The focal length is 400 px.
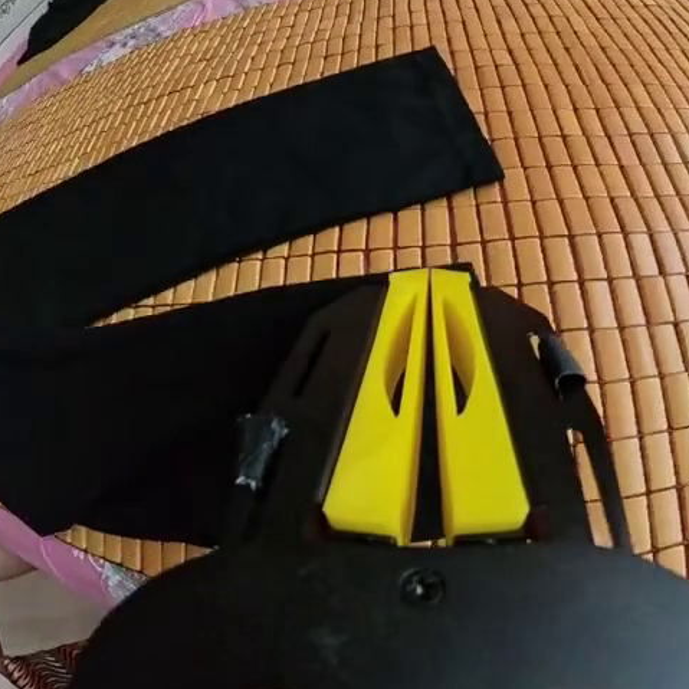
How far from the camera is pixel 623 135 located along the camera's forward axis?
0.23m

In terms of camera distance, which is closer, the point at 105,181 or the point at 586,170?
the point at 586,170

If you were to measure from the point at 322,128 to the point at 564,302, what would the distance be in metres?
0.24

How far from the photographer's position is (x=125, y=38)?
0.57m

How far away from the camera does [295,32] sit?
39.7cm

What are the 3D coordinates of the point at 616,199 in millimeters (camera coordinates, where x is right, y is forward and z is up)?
(186, 222, 96)

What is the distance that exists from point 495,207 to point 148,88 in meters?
0.49

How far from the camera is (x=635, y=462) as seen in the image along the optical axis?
0.583 ft

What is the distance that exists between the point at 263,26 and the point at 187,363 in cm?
44.5

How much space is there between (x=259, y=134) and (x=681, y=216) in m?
0.35

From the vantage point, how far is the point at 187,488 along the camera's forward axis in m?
0.25

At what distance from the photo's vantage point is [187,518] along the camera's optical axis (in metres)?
0.24

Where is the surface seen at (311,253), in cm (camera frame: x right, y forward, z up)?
(-2.4, 28.0, 6.3)

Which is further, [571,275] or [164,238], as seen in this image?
[164,238]

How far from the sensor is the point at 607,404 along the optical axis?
0.19 metres

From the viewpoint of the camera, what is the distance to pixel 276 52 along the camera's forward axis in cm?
38.8

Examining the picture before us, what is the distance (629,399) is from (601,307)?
5.8cm

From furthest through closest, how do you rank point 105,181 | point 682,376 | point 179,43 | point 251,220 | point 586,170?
point 179,43 → point 105,181 → point 251,220 → point 586,170 → point 682,376

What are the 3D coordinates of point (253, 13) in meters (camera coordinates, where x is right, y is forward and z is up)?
(-0.155, 0.450, 0.457)

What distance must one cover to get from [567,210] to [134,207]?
0.37 m

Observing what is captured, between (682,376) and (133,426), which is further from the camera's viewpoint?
(133,426)

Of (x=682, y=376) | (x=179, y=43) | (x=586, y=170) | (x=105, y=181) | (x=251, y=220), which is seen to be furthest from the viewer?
(x=179, y=43)

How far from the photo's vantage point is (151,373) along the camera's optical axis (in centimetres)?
28.4
